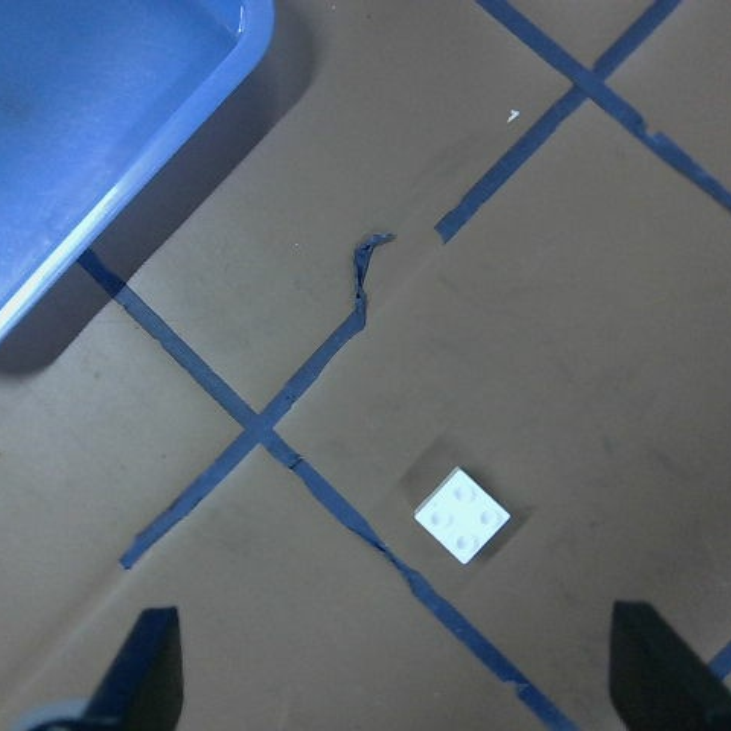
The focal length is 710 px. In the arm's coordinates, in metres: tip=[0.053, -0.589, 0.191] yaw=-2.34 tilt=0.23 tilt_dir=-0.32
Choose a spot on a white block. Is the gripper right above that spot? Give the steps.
White block: at (460, 513)
Where the gripper would land: (406, 518)
Offset right in the picture ≈ 0.026 m
Offset up in the picture ≈ 0.003 m
Picture right, in the arm's axes = (cos(yaw), sin(yaw)) = (cos(-2.34), sin(-2.34)) = (-0.696, -0.718)
Picture up, in the arm's axes = (-sin(yaw), cos(yaw)) = (0.718, -0.696)
Move = offset right × picture right + offset up × picture up = 0.026 × (-0.696, -0.718) + 0.003 × (0.718, -0.696) = (-0.016, -0.021) m
Target = tip + move = (0.053, -0.589) + (-0.016, -0.021) = (0.037, -0.610) m
Length of the move = √((-0.016)² + (-0.021)²) = 0.026 m
Lined up (within 0.02 m)? 0.026 ≥ 0.02, so no
